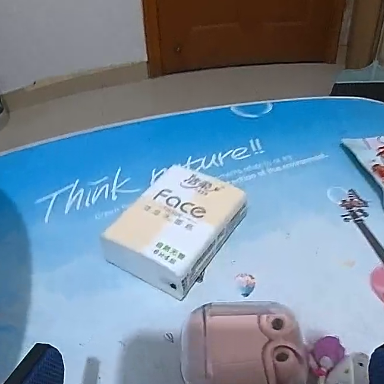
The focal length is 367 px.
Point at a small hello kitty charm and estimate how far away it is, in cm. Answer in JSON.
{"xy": [345, 381], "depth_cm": 12.6}
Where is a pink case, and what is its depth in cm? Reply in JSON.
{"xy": [244, 355], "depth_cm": 12.5}
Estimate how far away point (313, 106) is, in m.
0.286
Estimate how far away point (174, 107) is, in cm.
128.4
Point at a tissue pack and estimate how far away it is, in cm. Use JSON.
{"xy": [176, 233], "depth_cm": 16.5}
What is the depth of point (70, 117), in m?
1.268
